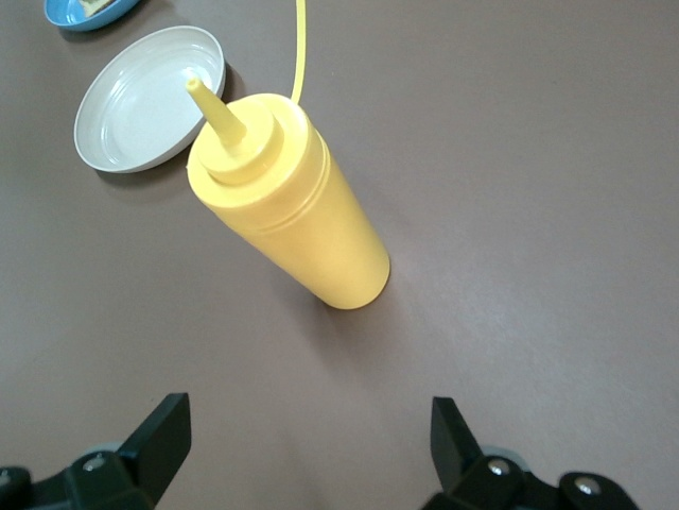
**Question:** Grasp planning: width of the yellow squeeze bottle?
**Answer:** About 5.7 centimeters.

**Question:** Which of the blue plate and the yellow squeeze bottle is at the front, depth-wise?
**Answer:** The yellow squeeze bottle.

